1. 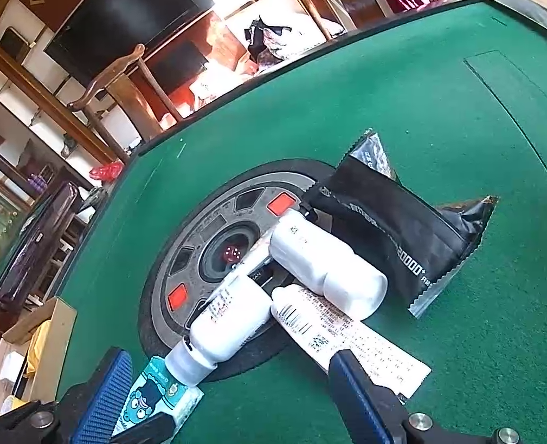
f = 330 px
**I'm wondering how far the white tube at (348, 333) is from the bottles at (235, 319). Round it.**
7 centimetres.

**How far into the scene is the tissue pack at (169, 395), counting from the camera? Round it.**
19 centimetres.

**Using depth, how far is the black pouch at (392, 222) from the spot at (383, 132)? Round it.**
14 centimetres.

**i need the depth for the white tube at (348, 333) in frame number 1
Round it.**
16 centimetres.

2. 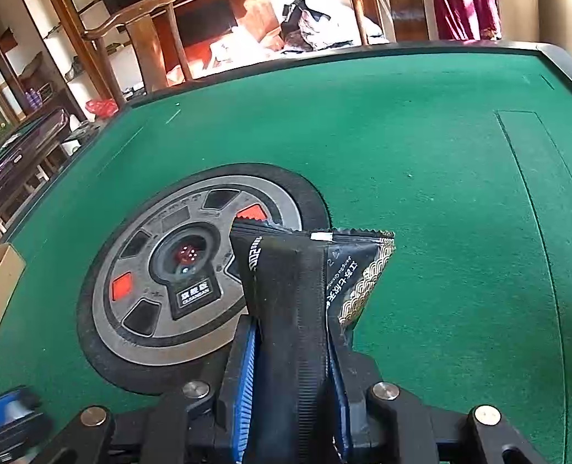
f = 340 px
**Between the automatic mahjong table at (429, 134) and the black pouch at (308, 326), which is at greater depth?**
The automatic mahjong table.

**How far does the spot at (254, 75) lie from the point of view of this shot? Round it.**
54 centimetres.

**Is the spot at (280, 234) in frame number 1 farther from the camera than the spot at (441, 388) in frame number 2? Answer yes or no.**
Yes.

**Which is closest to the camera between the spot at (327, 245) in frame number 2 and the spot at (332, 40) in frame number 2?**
The spot at (327, 245) in frame number 2.

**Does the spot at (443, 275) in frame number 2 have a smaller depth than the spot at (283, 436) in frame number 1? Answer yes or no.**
No.

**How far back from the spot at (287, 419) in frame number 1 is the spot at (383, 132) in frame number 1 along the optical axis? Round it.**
12 centimetres.

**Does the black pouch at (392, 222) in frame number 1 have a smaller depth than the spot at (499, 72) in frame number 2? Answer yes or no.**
Yes.

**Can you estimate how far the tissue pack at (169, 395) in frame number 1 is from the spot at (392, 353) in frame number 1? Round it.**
14 centimetres.

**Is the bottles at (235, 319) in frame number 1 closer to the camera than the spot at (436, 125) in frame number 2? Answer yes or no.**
Yes.

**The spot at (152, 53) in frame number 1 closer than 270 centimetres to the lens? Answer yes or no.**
Yes.

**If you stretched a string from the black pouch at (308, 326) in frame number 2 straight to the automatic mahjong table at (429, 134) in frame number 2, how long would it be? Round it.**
25 centimetres.

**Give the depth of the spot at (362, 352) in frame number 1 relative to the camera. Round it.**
15 centimetres.

